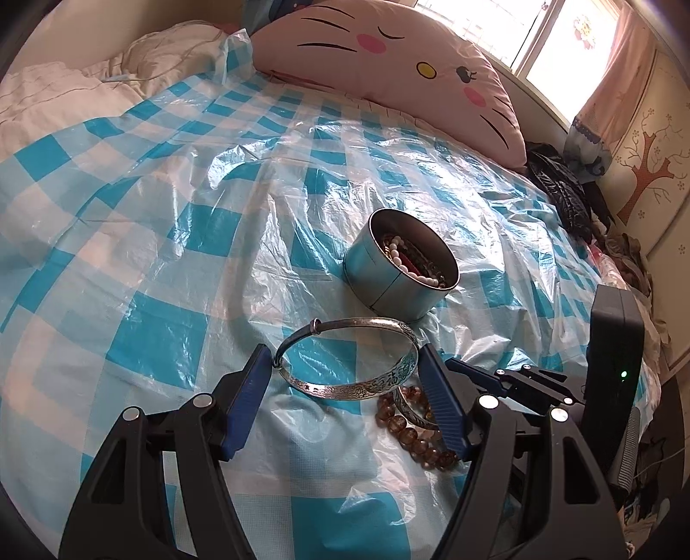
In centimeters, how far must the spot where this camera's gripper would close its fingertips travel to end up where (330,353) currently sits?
4.8

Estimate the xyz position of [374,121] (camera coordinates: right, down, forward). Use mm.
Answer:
(87, -442, 639)

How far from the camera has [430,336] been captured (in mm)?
225

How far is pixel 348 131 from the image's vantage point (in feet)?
1.714

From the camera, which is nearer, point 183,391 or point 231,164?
point 183,391

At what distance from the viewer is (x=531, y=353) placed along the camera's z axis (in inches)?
9.68

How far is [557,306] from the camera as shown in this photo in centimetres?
31.5

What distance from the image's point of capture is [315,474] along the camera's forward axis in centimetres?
10.2

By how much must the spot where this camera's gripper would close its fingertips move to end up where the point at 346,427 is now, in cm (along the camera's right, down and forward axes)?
(0.2, 4.7, 0.2)

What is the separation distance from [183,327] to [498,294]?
0.313 m

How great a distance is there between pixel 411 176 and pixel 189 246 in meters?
0.391

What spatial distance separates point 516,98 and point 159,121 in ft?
4.419

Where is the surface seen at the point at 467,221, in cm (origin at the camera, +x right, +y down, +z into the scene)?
(19.7, -9.3, 38.0)

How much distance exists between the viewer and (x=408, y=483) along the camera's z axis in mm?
115

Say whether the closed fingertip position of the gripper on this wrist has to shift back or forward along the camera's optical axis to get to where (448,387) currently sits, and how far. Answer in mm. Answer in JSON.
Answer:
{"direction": "back", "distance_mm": 48}

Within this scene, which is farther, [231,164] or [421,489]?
[231,164]

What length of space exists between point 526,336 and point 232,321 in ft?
1.003

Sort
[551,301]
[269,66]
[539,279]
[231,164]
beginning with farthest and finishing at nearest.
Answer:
[269,66], [539,279], [551,301], [231,164]

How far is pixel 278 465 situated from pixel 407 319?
16.1cm

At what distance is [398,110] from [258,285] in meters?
0.815

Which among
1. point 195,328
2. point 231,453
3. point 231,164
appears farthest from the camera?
point 231,164

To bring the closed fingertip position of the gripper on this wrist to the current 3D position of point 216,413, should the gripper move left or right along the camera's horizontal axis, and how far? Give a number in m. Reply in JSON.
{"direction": "left", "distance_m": 0.040}

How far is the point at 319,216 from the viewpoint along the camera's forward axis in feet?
0.858

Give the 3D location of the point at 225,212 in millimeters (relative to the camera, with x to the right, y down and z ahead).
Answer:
(-108, -63, 223)

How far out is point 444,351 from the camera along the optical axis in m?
0.215

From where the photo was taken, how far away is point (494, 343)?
242 millimetres

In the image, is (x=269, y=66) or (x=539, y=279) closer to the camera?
(x=539, y=279)
